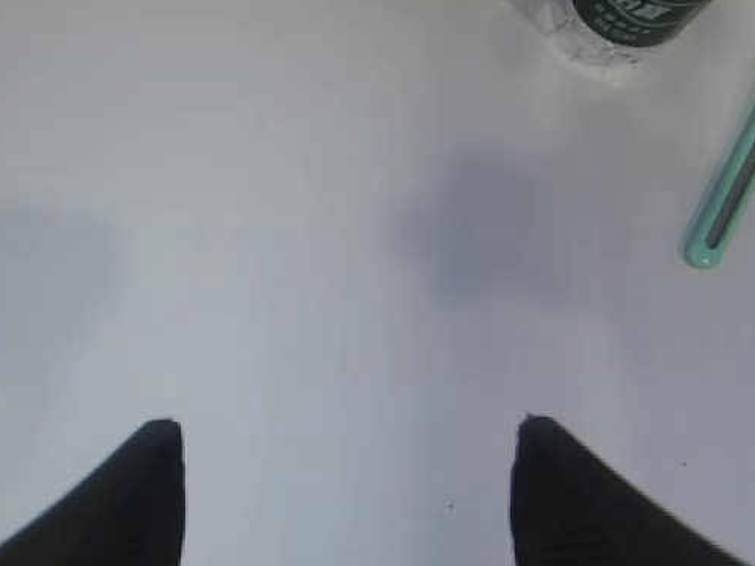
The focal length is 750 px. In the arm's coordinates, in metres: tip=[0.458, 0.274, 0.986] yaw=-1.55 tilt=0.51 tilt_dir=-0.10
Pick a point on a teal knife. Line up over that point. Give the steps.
Teal knife: pixel (749, 158)
Where the gripper would land: (307, 413)
Offset right in the image ≈ 0.205 m
Offset up in the image ≈ 0.120 m
Image right, in the arm's axes = (cos(yaw), sin(yaw)) = (cos(-1.55), sin(-1.55)) = (0.021, -1.000)
Image up, in the arm's axes = (-sin(yaw), cos(yaw)) = (1.000, 0.021)
Move = offset right · image right + offset up · image up = 0.205 · (0.021, -1.000) + 0.120 · (1.000, 0.021) = (0.124, -0.202) m
New position = tip + move = (0.458, 0.274) + (0.124, -0.202) = (0.582, 0.072) m
Length of the move = √(0.124² + (-0.202)²) = 0.237 m
Lined up before the move (within 0.02 m)? 0.237 ≥ 0.02, so no
